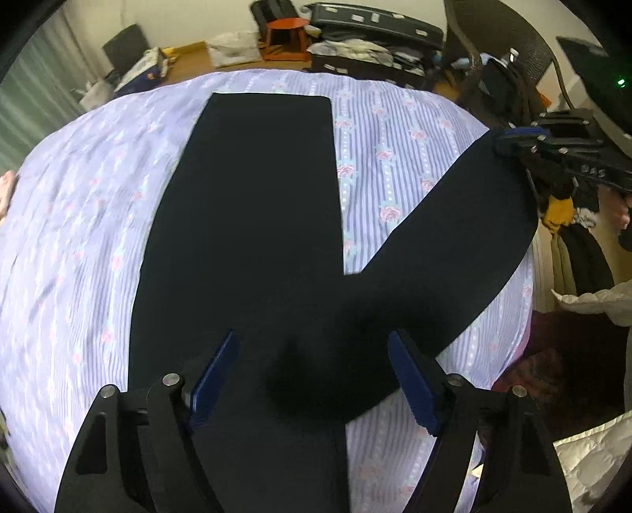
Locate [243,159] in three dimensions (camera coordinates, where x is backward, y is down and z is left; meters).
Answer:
(-0.249, -0.122, 0.078)

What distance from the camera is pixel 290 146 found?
0.838 ft

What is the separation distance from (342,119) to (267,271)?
8.72 inches

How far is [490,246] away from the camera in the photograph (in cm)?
15.1

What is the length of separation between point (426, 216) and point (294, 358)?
0.524 feet

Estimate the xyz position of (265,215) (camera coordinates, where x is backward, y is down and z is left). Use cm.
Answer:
(-22.9, -5.1, 4.5)

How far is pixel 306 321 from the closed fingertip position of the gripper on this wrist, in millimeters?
73

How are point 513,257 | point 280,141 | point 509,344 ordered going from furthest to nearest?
1. point 280,141
2. point 509,344
3. point 513,257

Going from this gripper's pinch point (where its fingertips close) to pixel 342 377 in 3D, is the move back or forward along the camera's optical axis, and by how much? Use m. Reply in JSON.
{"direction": "forward", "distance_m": 0.058}

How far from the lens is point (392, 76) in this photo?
90.7 cm

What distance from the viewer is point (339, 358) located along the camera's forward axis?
0.635 feet

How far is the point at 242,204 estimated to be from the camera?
233 millimetres

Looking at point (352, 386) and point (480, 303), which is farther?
point (352, 386)

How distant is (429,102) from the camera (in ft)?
0.971

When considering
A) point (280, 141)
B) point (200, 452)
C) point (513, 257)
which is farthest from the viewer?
point (280, 141)

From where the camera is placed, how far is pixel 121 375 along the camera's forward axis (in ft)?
0.607

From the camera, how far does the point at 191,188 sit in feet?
0.784

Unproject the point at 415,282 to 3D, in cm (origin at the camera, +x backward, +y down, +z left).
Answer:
(-18.1, 1.2, -8.1)

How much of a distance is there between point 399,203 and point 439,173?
7.5 centimetres

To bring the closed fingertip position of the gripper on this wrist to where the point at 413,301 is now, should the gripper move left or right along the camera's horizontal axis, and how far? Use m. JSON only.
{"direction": "right", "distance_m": 0.080}

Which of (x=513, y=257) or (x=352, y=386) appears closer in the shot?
(x=513, y=257)

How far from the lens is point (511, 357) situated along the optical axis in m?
0.188

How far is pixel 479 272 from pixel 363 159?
17.3cm

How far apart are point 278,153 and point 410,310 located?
21.2cm

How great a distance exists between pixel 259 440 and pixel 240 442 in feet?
0.060

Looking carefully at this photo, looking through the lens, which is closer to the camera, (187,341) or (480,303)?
(480,303)

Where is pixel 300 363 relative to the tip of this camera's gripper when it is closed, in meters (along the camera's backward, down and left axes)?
(-0.062, 0.046, 0.010)
